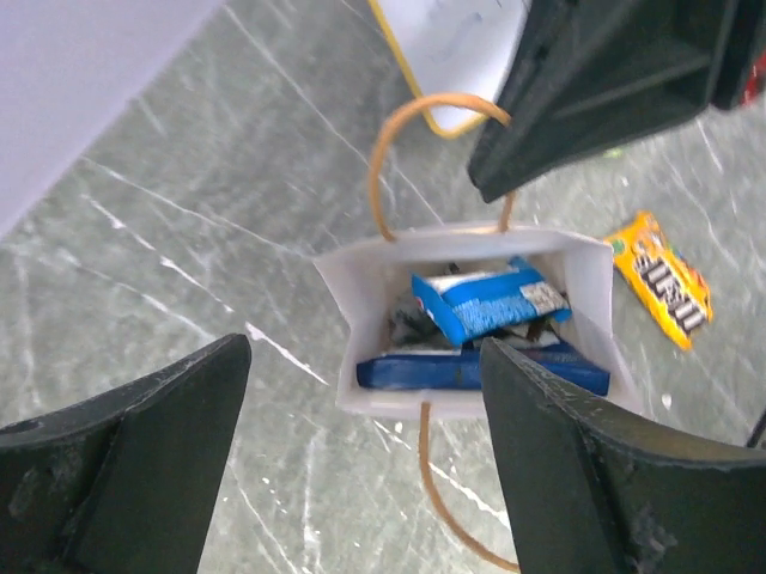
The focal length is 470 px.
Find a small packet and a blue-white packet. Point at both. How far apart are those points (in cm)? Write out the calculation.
Small packet: pixel (668, 286), depth ≈ 42.3 cm
Blue-white packet: pixel (469, 305), depth ≈ 29.9 cm
Difference across the image ≈ 20.5 cm
Depth difference = 42.3 - 29.9 = 12.4 cm
Total distance = √(difference across the image² + depth difference²) = √(20.5² + 12.4²) = 24.0 cm
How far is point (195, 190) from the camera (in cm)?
49.3
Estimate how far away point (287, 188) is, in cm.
48.9
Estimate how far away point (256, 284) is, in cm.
46.6
